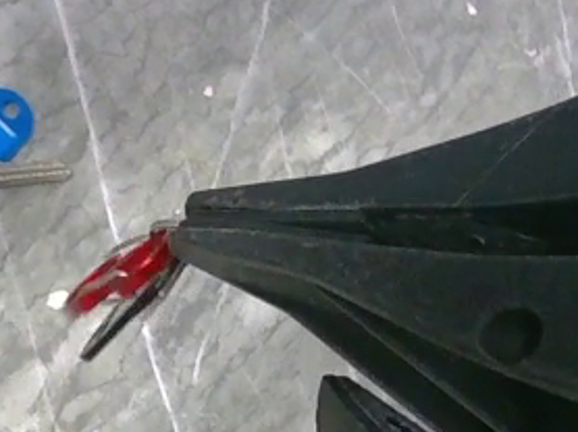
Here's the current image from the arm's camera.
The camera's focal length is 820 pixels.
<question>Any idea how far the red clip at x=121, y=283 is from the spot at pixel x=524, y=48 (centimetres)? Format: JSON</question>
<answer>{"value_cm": 26.8}</answer>
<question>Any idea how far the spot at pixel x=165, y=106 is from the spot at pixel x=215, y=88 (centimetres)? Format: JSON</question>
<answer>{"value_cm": 2.2}</answer>
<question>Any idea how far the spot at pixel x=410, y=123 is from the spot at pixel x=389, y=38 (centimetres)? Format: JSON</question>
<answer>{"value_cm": 3.6}</answer>
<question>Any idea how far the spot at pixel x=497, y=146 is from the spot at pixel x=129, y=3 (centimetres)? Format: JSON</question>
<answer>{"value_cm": 20.7}</answer>
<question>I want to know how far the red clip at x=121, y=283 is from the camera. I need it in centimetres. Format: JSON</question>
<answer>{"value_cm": 18.2}</answer>
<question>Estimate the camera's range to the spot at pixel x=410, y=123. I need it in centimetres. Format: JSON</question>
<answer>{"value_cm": 35.6}</answer>
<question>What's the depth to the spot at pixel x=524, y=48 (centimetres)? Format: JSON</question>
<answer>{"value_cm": 39.2}</answer>
